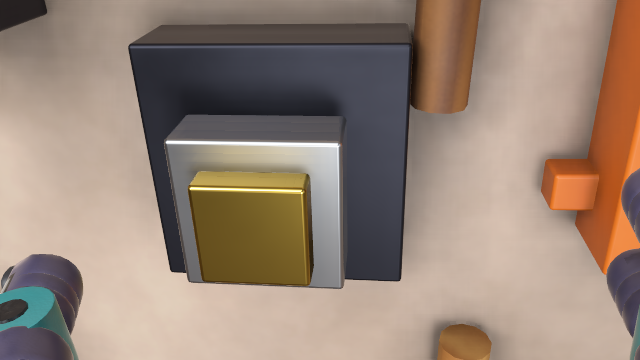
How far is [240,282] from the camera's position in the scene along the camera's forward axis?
0.218 meters

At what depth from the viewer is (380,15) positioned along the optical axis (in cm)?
25.6

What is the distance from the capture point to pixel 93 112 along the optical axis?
294mm

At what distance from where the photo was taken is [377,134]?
241 mm

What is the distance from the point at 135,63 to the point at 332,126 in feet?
0.300

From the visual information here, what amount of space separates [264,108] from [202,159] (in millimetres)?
44

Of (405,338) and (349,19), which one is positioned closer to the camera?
(349,19)

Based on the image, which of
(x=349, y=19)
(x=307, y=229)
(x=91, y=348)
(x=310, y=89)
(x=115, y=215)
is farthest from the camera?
(x=91, y=348)

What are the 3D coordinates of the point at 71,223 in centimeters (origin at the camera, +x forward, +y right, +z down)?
(33.0, -14.8, 2.6)

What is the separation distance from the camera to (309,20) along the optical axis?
0.260 meters

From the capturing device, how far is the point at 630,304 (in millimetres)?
105

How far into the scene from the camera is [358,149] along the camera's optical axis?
245 millimetres

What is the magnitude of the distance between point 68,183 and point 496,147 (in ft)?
0.779

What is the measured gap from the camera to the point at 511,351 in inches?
13.44

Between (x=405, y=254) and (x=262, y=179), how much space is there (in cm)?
14.0

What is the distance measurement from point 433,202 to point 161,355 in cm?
21.3

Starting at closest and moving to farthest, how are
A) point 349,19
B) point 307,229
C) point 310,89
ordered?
point 307,229 < point 310,89 < point 349,19

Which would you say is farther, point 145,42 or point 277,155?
point 145,42

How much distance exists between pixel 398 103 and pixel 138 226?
0.179 m

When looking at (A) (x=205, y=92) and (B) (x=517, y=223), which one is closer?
(A) (x=205, y=92)

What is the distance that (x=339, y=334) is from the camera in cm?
34.9

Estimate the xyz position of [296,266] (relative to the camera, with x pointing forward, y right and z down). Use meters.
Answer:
(0.211, -0.009, 0.033)

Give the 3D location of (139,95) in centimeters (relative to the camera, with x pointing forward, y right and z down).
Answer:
(24.3, -7.9, -3.7)
